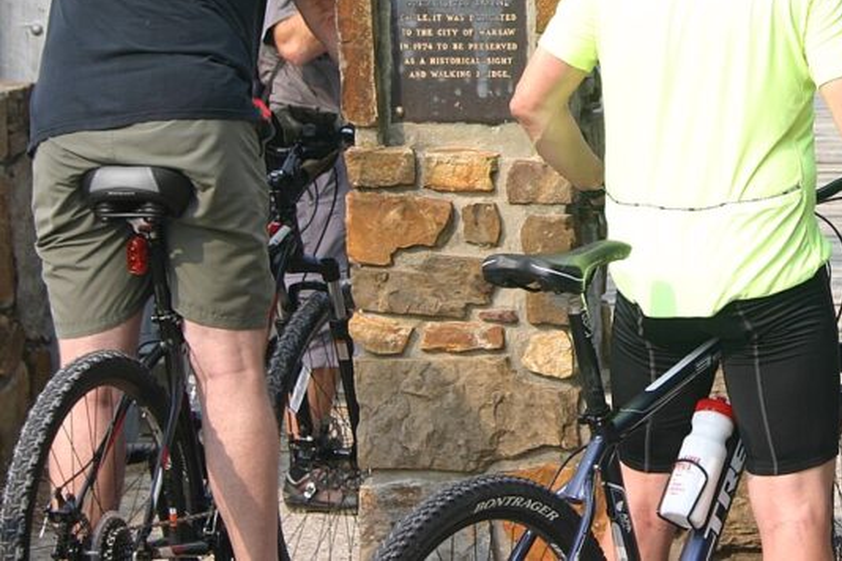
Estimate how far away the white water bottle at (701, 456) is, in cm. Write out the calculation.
Edges: (724, 400), (677, 527)
Physical size ≈ 17.3 cm
Size in pixels = √((724 - 677)² + (527 - 400)²) = 135 px
Focal length ≈ 4420 px
Depth = focal length · physical size / size in pixels = 4420 · 17.3 / 135 = 566.4 cm
